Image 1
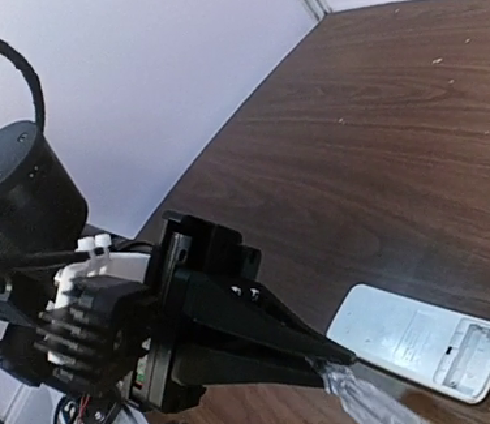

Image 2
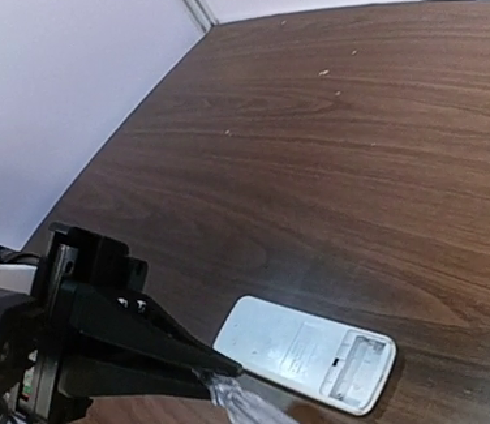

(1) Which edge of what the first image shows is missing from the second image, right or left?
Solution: Left.
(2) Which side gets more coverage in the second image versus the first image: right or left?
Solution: Right.
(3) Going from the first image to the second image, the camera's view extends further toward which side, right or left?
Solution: Right.
